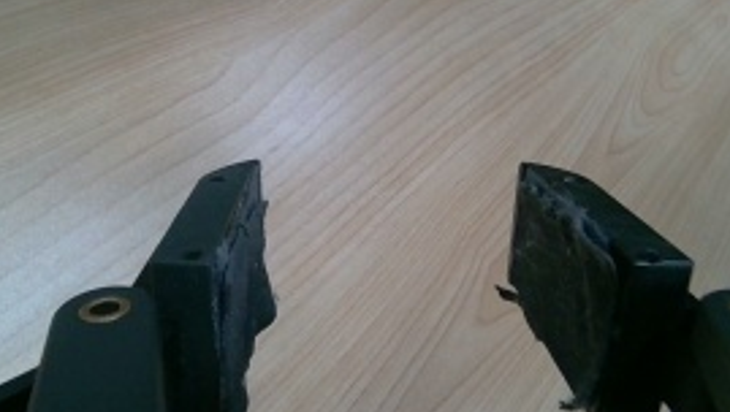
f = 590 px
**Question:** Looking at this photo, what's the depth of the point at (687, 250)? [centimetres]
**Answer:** 28.9 centimetres

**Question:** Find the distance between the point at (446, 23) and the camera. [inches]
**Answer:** 10.8 inches

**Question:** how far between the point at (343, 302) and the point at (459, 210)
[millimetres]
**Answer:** 66 millimetres

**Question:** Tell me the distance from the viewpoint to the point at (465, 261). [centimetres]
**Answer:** 22.4 centimetres

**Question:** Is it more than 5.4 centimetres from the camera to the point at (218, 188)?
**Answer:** Yes

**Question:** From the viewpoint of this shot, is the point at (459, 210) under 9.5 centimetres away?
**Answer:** No

